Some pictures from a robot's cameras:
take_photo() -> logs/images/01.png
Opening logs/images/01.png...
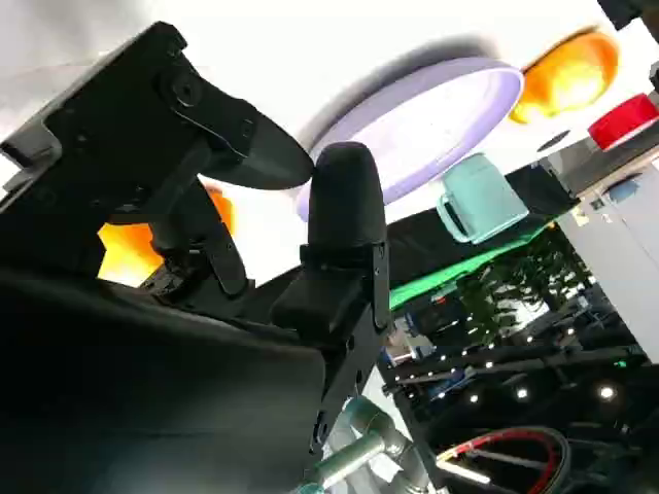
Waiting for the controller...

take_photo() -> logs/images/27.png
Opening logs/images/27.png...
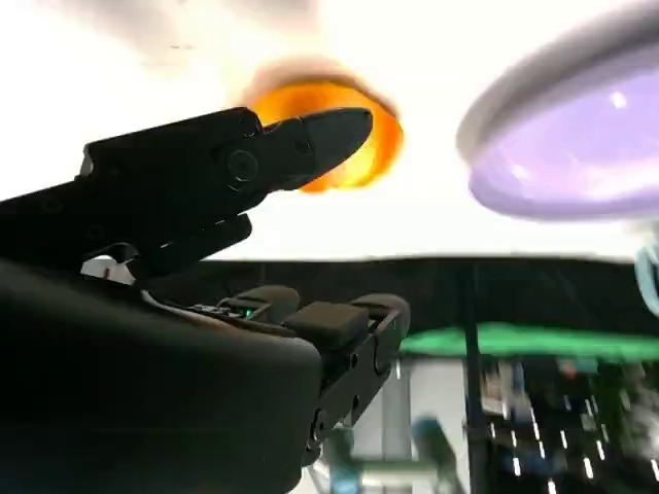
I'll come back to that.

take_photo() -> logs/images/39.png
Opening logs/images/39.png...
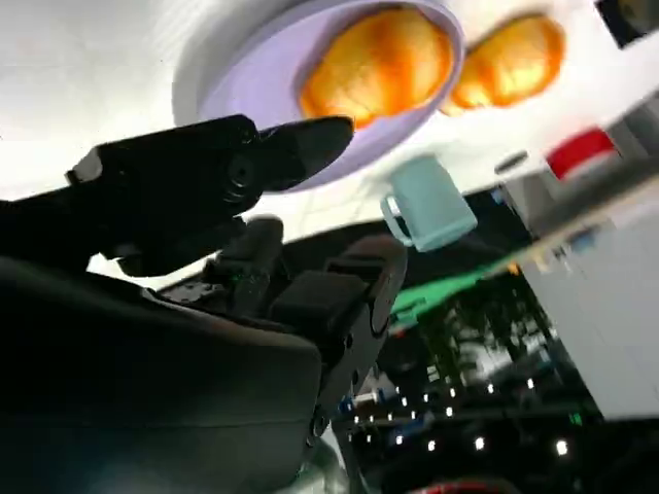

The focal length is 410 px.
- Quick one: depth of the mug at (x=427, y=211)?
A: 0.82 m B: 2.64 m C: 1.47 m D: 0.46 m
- D
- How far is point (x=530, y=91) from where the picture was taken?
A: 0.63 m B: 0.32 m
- B
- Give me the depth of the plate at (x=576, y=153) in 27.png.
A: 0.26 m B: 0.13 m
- A
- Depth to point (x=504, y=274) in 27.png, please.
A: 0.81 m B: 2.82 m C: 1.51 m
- A
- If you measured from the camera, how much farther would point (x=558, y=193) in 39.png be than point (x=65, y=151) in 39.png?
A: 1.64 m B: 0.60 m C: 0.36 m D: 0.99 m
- A
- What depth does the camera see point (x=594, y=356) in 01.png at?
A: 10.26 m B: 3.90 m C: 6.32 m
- B
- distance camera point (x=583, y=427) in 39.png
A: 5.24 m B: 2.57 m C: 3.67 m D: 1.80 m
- C
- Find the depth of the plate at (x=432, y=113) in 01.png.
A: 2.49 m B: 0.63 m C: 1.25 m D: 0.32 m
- D
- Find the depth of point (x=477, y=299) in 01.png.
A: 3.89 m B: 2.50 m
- A
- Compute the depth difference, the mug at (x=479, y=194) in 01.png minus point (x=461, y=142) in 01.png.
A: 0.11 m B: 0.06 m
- A
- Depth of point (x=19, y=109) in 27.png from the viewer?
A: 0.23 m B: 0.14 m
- A
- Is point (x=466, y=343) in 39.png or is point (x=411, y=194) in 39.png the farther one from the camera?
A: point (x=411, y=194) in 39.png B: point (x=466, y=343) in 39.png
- B
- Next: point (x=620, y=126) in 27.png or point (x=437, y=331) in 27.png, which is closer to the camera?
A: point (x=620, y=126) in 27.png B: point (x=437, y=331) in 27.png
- A
